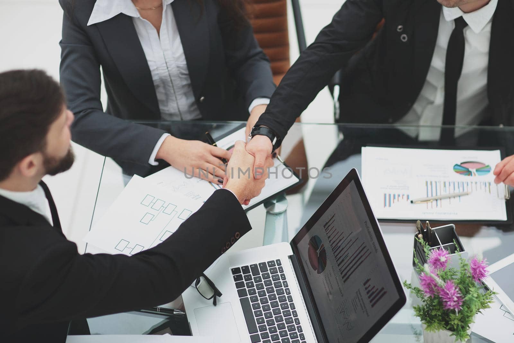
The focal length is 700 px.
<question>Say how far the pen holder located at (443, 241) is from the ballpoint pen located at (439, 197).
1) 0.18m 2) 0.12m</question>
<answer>1</answer>
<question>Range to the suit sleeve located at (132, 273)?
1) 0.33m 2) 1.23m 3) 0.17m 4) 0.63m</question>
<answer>2</answer>
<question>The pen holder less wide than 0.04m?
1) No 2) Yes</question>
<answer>1</answer>
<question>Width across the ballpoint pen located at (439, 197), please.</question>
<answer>0.01m</answer>
